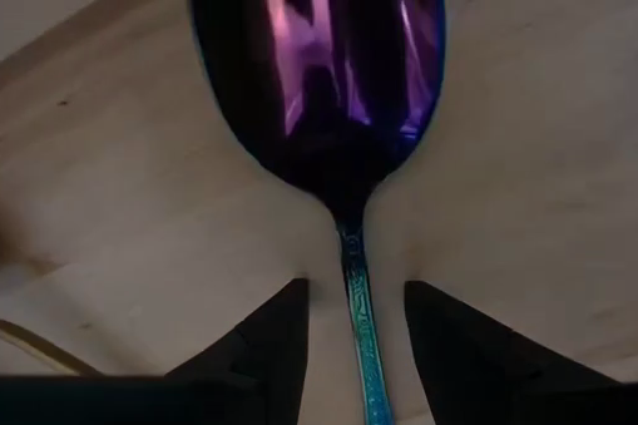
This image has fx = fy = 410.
Left or right of the claw is the iridescent purple bowl at 319,88?
left

